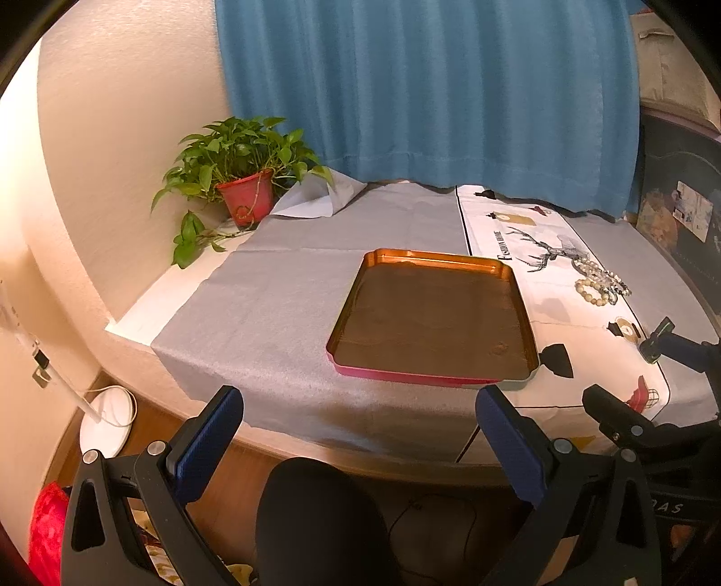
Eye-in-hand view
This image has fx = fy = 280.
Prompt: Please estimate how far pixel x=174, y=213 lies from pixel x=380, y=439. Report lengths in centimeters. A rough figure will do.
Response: approximately 68 cm

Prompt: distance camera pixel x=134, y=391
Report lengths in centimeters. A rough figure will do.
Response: approximately 84 cm

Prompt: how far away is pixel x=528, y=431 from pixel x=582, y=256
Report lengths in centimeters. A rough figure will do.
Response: approximately 59 cm

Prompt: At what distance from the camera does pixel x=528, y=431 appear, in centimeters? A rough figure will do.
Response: approximately 7 cm

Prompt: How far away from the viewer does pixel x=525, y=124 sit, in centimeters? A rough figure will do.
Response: approximately 50 cm

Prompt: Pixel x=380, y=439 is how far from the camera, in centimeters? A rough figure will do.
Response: approximately 33 cm

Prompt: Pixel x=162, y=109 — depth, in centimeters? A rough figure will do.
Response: approximately 42 cm

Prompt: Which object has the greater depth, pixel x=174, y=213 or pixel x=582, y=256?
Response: pixel x=174, y=213

